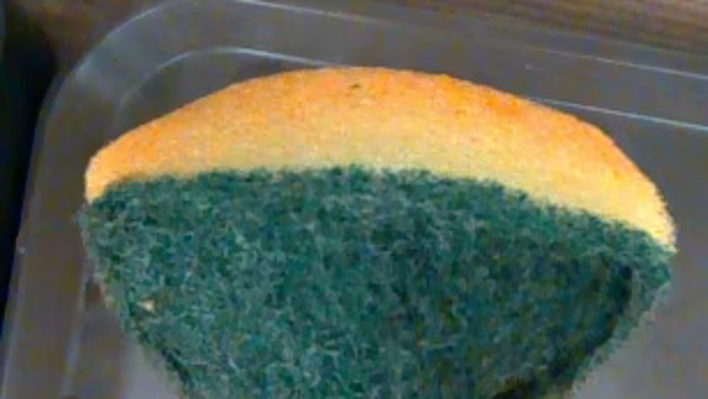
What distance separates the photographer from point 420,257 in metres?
0.065

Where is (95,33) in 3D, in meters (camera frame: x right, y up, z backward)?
(-0.067, 0.043, -0.196)

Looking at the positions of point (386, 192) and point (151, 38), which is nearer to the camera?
point (386, 192)

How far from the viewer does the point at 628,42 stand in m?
0.204

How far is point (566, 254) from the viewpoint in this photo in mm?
68

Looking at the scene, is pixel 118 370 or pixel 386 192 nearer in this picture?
pixel 386 192

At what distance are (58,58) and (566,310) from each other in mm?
184

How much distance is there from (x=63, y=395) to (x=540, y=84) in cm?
15.8

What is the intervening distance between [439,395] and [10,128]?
0.152 meters

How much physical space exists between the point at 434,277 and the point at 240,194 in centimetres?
1.8

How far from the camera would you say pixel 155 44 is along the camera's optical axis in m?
0.203

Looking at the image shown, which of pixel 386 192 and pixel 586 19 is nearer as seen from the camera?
pixel 386 192

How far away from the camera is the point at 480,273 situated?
6.7cm

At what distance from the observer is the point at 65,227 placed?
0.667 feet

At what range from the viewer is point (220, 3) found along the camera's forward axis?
198 mm

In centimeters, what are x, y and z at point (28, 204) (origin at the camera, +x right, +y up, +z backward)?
(-8.5, -0.1, -19.5)

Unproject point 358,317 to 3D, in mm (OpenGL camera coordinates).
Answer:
(0, -11, -67)

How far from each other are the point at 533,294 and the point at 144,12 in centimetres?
15.7

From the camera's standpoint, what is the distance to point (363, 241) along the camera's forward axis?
0.209 feet

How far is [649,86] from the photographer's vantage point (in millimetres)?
199
